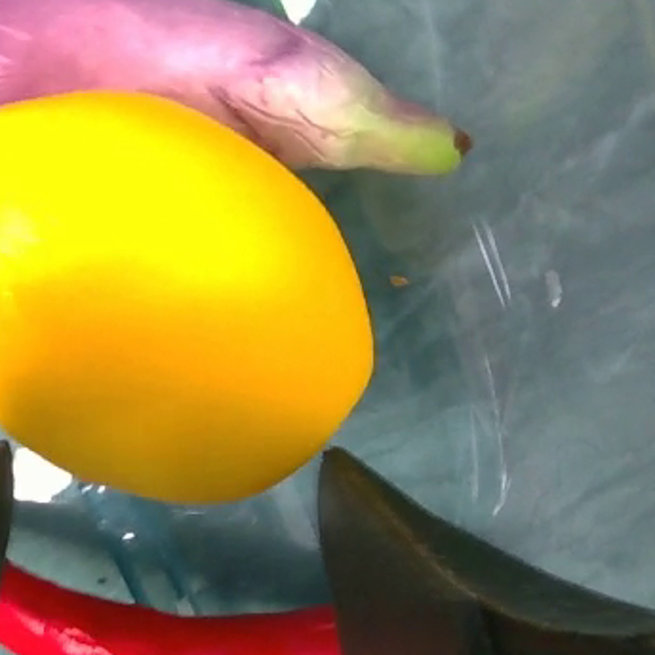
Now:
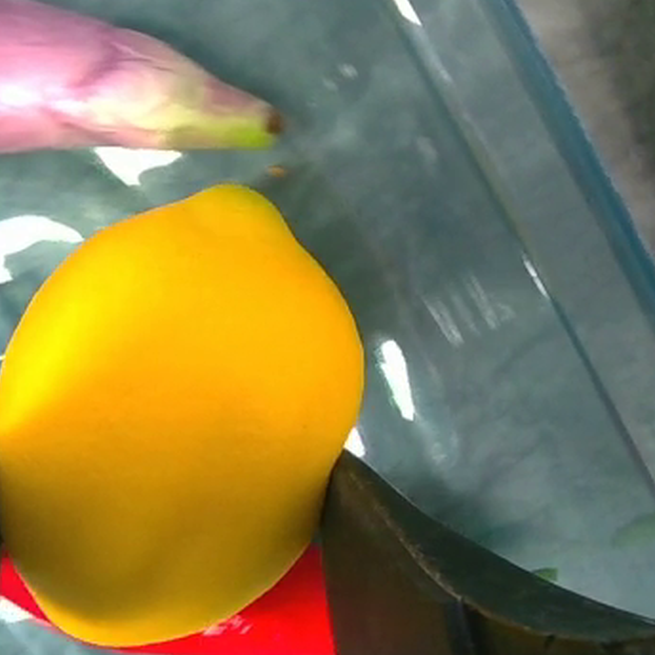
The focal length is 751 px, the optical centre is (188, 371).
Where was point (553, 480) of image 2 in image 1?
hidden
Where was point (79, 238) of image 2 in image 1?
hidden
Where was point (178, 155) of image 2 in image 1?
hidden
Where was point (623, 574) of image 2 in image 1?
out of view
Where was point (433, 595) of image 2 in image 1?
on the gripper
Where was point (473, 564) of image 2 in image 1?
on the gripper
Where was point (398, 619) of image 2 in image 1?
on the gripper
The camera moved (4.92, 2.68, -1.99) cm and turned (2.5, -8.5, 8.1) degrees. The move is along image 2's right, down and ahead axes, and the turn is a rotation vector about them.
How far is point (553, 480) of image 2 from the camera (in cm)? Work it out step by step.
Match in image 1: hidden, so can't triangulate
Depth ≈ 19.7 cm
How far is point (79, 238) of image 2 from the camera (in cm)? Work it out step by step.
Match in image 1: hidden, so can't triangulate
Depth ≈ 20.2 cm
